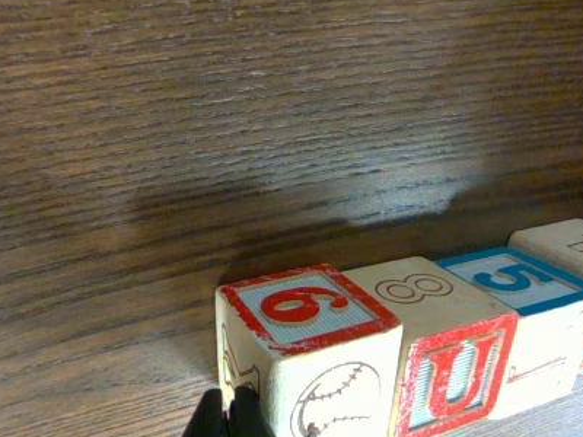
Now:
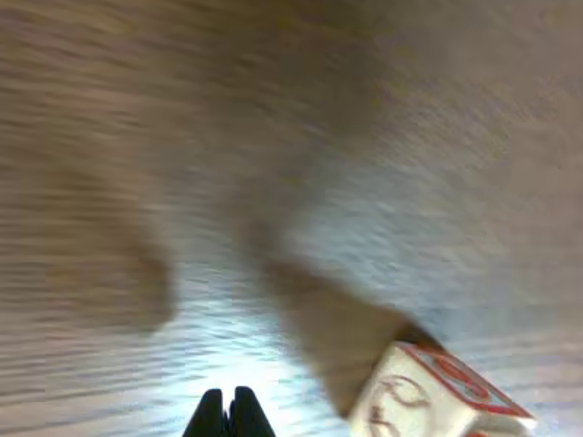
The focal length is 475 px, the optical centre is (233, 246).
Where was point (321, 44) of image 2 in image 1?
out of view
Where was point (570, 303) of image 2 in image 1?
[373, 125]
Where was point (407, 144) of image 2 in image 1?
out of view
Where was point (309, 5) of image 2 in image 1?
out of view
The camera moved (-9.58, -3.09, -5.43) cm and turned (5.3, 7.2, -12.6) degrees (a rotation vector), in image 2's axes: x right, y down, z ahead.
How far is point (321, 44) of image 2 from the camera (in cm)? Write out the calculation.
Match in image 1: out of view, so can't triangulate
Depth by eye: about 9.4 cm
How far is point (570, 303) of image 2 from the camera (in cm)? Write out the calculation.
Match in image 1: (373, 125)
Lens distortion: small
With the camera's turn undone = (373, 125) rotated by (-5.3, -7.2, 12.6) degrees = (326, 199)
Shift in x = 326 - 570 = -244 px
Pixels from centre = 326 - 233 = 93 px
Depth = (focal length * move right - pixels from centre * move ahead) / shift = (475 * (-9.58) - 93 * (-5.43)) / (-244) = (-4550.5 - (-504.99)) / (-244) = -4045.51 / (-244) = 16.6 cm
